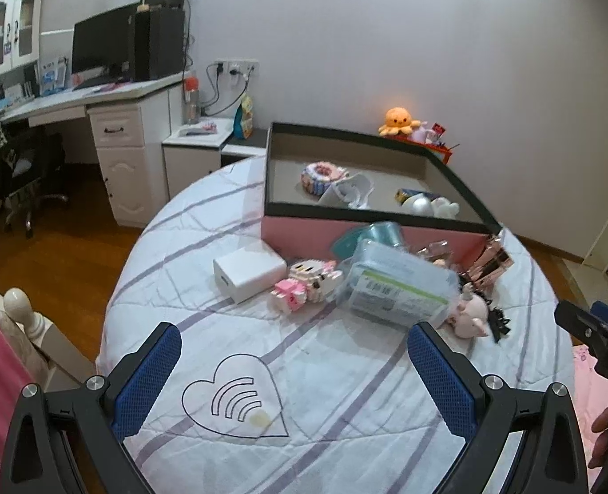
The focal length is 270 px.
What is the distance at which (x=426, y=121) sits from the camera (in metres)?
1.306

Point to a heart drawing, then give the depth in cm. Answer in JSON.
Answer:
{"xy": [234, 402], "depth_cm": 15.0}

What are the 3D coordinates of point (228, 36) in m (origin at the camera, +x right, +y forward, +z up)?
(-0.374, 1.063, 1.082)

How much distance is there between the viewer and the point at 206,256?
0.242 metres

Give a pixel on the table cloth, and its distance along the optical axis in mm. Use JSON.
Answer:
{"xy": [343, 397], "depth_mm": 164}

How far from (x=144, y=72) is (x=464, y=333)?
1.399m

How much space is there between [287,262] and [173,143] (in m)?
1.127

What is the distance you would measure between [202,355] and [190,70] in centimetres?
151.2

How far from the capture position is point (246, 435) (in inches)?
5.29

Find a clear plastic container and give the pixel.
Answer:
(396,288)

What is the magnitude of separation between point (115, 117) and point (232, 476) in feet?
4.041

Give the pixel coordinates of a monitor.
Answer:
(104,41)

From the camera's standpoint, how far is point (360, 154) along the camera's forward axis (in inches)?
17.14

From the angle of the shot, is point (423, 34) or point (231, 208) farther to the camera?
point (423, 34)

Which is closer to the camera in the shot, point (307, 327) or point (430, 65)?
point (307, 327)

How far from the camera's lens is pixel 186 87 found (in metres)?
1.125

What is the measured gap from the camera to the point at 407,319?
0.205 metres

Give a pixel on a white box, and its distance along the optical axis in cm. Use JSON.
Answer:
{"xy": [250, 271], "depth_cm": 21.4}

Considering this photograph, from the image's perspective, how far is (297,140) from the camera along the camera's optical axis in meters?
0.411

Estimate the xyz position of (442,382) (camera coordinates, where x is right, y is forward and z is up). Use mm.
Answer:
(48, 76, -46)

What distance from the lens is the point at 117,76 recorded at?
979 mm
